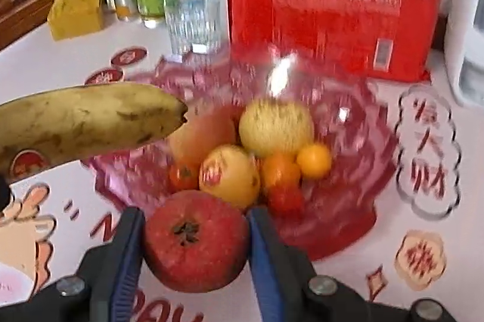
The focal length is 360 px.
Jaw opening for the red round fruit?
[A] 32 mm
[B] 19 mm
A
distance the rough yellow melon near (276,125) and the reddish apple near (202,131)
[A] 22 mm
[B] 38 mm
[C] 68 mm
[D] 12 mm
C
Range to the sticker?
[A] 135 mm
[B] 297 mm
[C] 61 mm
B
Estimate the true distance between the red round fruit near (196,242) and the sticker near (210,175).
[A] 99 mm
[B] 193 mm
B
